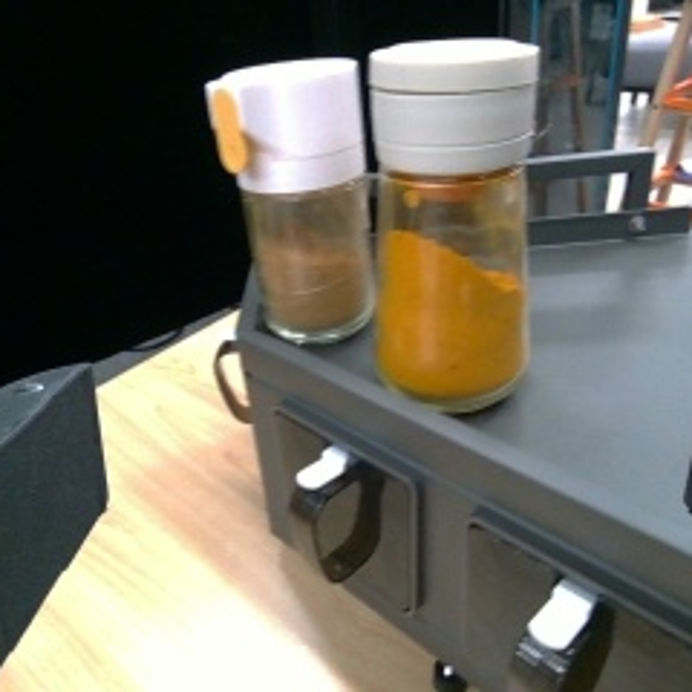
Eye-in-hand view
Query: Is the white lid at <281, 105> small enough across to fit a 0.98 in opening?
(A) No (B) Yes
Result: (A)
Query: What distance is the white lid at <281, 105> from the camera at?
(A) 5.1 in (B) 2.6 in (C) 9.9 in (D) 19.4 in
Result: (C)
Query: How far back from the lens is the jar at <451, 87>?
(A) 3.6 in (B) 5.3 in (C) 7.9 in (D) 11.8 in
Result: (C)
